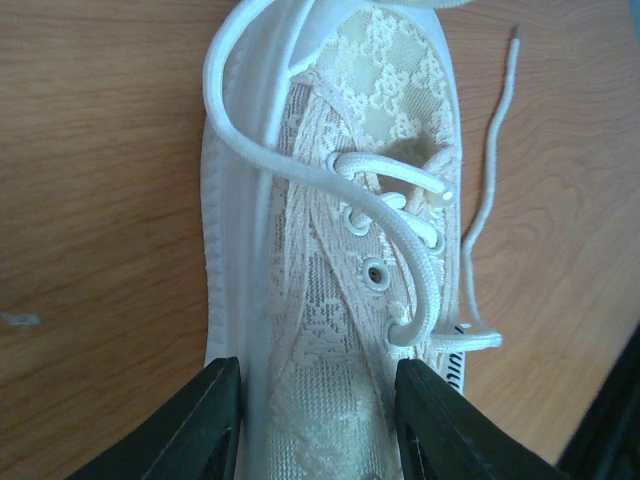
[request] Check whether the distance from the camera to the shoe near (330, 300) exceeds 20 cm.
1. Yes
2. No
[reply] 2.
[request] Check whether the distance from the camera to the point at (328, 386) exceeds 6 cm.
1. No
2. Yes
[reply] 2.
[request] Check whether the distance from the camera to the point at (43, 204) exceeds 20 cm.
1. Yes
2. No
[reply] 2.
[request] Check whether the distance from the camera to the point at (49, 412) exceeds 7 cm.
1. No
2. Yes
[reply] 2.
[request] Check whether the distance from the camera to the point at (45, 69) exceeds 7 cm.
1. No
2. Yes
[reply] 2.
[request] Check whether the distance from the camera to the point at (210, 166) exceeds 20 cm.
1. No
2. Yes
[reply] 1.
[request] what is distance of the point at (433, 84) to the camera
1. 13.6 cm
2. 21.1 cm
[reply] 1.
